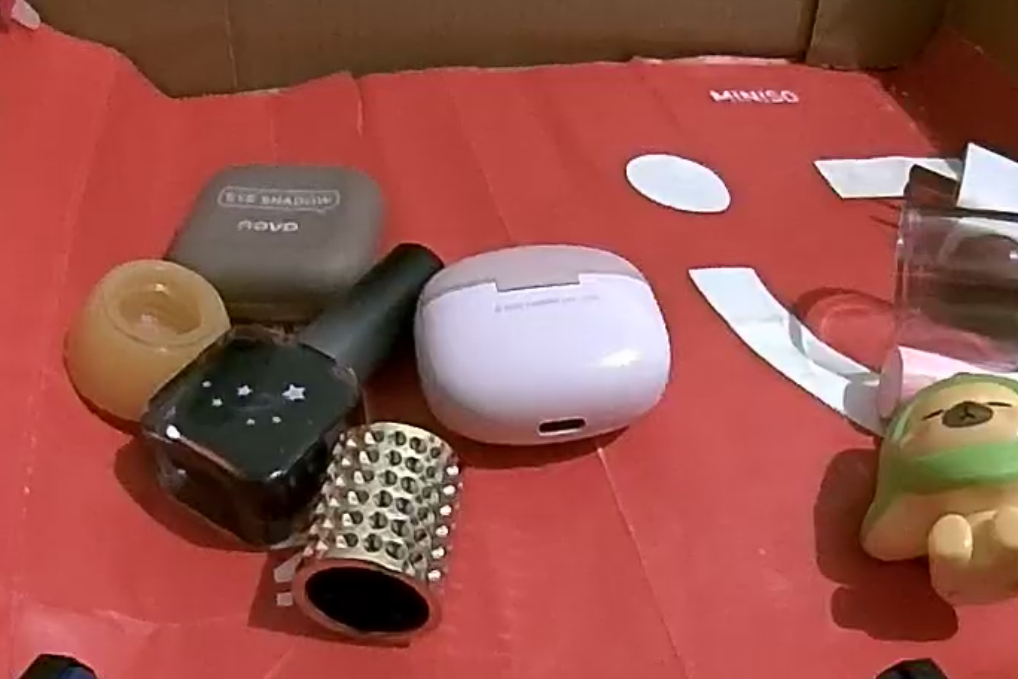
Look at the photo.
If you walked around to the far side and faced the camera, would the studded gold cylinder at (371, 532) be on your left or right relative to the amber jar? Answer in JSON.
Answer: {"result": "left"}
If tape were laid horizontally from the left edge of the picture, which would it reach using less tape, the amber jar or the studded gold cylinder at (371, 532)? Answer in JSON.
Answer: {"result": "the amber jar"}
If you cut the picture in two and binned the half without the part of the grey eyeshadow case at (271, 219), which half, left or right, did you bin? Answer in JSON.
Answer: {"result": "right"}
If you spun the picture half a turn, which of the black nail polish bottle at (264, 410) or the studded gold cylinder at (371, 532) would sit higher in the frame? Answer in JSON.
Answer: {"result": "the studded gold cylinder"}
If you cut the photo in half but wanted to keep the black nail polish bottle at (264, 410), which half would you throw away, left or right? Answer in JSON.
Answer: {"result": "right"}
